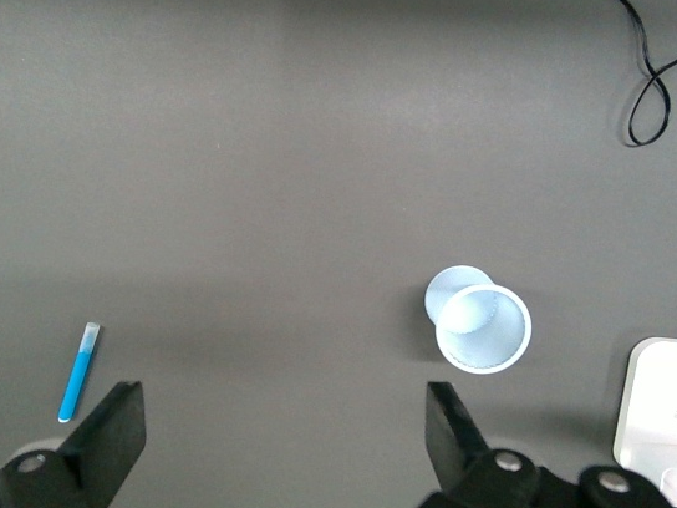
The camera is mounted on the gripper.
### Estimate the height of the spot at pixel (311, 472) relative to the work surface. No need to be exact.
About 0 inches

